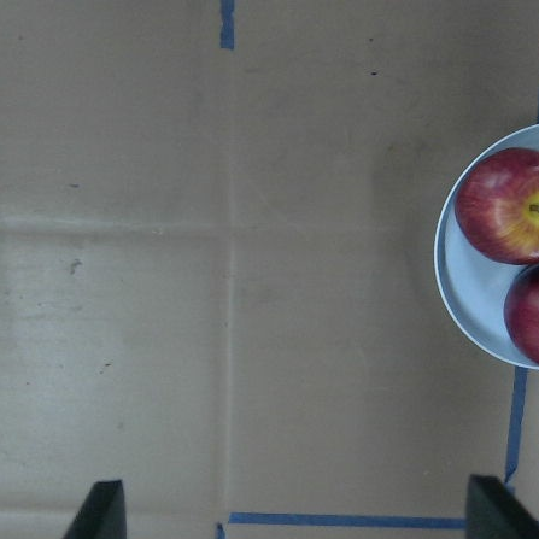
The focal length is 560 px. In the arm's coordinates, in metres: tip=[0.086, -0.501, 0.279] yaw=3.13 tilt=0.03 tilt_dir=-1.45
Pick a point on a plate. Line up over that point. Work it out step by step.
Plate: at (474, 282)
Where the gripper would land: (270, 336)
Offset right in the picture ≈ 0.157 m
Offset up in the picture ≈ 0.039 m
Picture right, in the arm's axes = (cos(yaw), sin(yaw)) = (cos(3.13), sin(3.13)) = (-1.000, 0.012)
Picture up, in the arm's axes = (-sin(yaw), cos(yaw)) = (-0.012, -1.000)
Move = offset right × picture right + offset up × picture up = 0.157 × (-1.000, 0.012) + 0.039 × (-0.012, -1.000) = (-0.157, -0.037) m
New position = tip + move = (0.086, -0.501) + (-0.157, -0.037) = (-0.071, -0.538) m
Length of the move = √((-0.157)² + (-0.037)²) = 0.161 m
Lined up already (within 0.02 m)? 0.161 ≥ 0.02, so no
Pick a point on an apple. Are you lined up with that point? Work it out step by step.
Apple: at (520, 198)
Where the gripper would land: (270, 336)
Offset right in the picture ≈ 0.158 m
Offset up in the picture ≈ 0.097 m
Picture right, in the arm's axes = (cos(yaw), sin(yaw)) = (cos(3.13), sin(3.13)) = (-1.000, 0.012)
Picture up, in the arm's axes = (-sin(yaw), cos(yaw)) = (-0.012, -1.000)
Move = offset right × picture right + offset up × picture up = 0.158 × (-1.000, 0.012) + 0.097 × (-0.012, -1.000) = (-0.159, -0.095) m
New position = tip + move = (0.086, -0.501) + (-0.159, -0.095) = (-0.073, -0.596) m
Length of the move = √((-0.159)² + (-0.095)²) = 0.185 m
Lined up (within 0.02 m)? 0.185 ≥ 0.02, so no
